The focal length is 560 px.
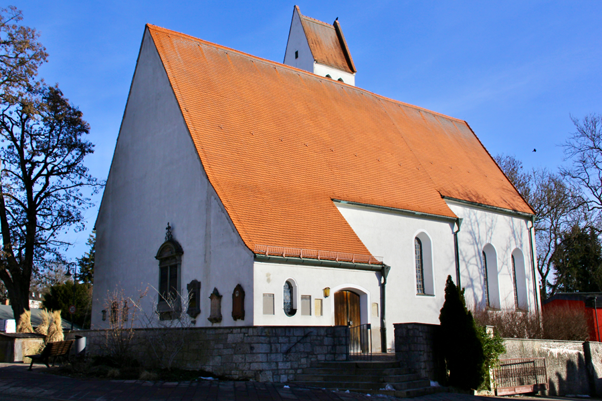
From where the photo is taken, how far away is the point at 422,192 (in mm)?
19438

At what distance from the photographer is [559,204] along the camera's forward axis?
34.5 metres

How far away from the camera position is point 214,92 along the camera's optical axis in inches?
689

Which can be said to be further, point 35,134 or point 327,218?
point 35,134

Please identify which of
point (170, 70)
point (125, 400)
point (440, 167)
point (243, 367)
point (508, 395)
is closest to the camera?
point (125, 400)

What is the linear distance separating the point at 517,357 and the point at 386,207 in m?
5.59

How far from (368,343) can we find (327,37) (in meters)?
19.8

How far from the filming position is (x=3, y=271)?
2070 cm

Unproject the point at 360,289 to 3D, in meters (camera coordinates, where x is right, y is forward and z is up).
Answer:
(1.55, 14.71, -2.31)

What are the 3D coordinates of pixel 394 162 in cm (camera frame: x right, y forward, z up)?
(335, 2020, 136)

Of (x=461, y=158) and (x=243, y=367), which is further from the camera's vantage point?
(x=461, y=158)

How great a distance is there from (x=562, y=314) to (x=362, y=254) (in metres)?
8.75

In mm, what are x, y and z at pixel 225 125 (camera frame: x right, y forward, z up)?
(-2232, 16562, 2213)

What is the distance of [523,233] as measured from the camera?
2270 centimetres

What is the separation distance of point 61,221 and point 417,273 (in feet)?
47.5

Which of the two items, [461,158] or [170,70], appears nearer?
[170,70]

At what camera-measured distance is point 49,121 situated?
22672mm

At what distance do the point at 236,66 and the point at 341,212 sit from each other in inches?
268

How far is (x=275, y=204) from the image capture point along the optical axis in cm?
1483

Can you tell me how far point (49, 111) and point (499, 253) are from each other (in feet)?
60.6

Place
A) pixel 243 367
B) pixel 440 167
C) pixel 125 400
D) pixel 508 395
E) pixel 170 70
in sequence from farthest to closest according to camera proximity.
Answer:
pixel 440 167
pixel 170 70
pixel 508 395
pixel 243 367
pixel 125 400

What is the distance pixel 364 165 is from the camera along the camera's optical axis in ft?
62.2

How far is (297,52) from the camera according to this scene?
29672 millimetres
